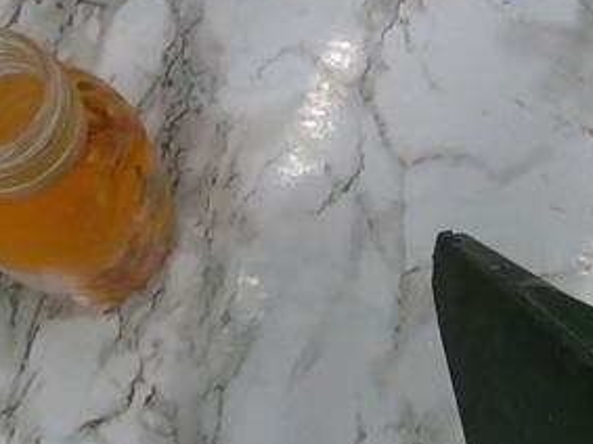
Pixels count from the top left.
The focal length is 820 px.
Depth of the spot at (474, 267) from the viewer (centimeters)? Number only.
13.1
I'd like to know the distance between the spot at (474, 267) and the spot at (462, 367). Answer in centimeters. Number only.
1.9
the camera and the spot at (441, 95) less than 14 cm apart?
No.
